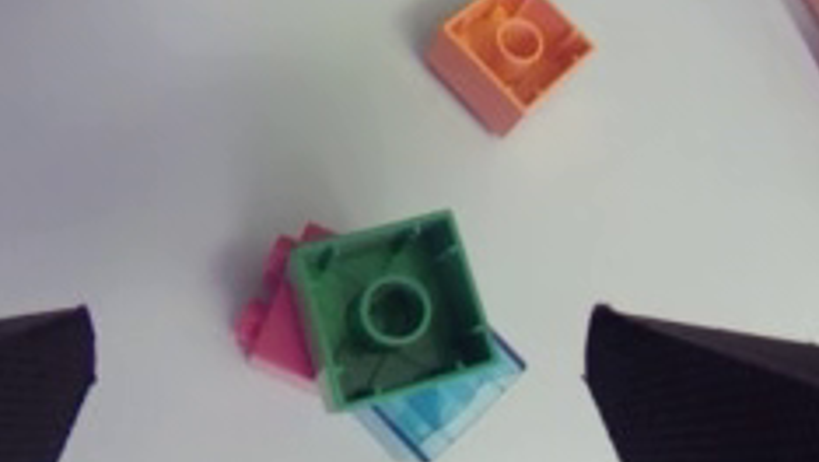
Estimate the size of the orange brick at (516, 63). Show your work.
Physical size: about 3.2 cm
Edge pixels: (463, 10), (547, 94)
Size in pixels = sqrt((547 - 463)^2 + (94 - 10)^2) = 119 px
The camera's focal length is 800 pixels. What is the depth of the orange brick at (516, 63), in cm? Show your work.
Distance from the camera = focal length * physical size / size in pixels = 800 * 3.2 / 119 = 21.5 cm
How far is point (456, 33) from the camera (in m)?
0.21
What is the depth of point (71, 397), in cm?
9.3
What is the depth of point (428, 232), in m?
0.16
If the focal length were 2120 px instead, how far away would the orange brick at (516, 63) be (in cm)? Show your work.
Distance from the camera = focal length * physical size / size in pixels = 2120 * 3.2 / 119 = 57.0 cm
